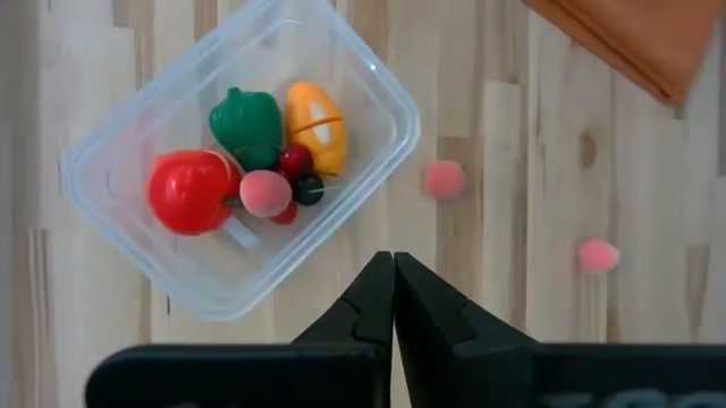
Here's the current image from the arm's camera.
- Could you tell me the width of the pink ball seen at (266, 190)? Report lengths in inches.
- Roughly 1.3 in
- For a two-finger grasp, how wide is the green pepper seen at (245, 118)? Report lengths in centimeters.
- Roughly 4.7 cm
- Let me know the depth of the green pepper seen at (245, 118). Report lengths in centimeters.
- Roughly 24.1 cm
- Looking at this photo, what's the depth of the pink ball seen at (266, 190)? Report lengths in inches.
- Roughly 9.4 in
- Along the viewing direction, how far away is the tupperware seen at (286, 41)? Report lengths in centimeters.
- Roughly 28.5 cm
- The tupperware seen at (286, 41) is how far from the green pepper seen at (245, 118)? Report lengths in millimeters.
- Roughly 86 mm
